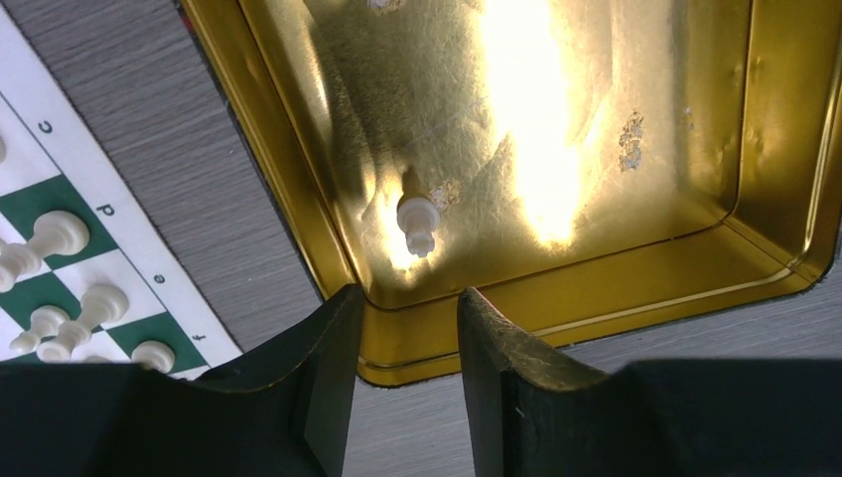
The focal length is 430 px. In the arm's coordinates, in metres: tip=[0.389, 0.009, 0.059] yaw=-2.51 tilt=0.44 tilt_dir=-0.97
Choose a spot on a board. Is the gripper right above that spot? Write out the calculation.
Board: pixel (60, 176)
Spot straight below the gripper: (407, 239)
Offset right in the image: about -0.142 m
Offset up in the image: about 0.031 m
Image right, in the arm's axes = (cos(yaw), sin(yaw)) = (cos(-2.51), sin(-2.51)) = (-0.807, -0.590)
Image up, in the arm's axes = (-sin(yaw), cos(yaw)) = (0.590, -0.807)
Move = offset right * image right + offset up * image up = -0.142 * (-0.807, -0.590) + 0.031 * (0.590, -0.807) = (0.133, 0.059) m
Goal = tip + move = (0.389, 0.009) + (0.133, 0.059) = (0.522, 0.068) m
Distance to move = sqrt(0.133^2 + 0.059^2) = 0.145 m
Lined up (within 0.02 m)? 0.145 >= 0.02, so no
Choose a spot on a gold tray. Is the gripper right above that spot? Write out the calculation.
Gold tray: pixel (609, 129)
Spot straight below the gripper: (407, 239)
Offset right in the image: about 0.081 m
Offset up in the image: about 0.048 m
Image right, in the arm's axes = (cos(yaw), sin(yaw)) = (cos(-2.51), sin(-2.51)) = (-0.807, -0.590)
Image up, in the arm's axes = (-sin(yaw), cos(yaw)) = (0.590, -0.807)
Move = offset right * image right + offset up * image up = 0.081 * (-0.807, -0.590) + 0.048 * (0.590, -0.807) = (-0.037, -0.087) m
Goal = tip + move = (0.389, 0.009) + (-0.037, -0.087) = (0.352, -0.078) m
Distance to move = sqrt((-0.037)^2 + (-0.087)^2) = 0.095 m
Lined up (within 0.02 m)? 0.095 >= 0.02, so no
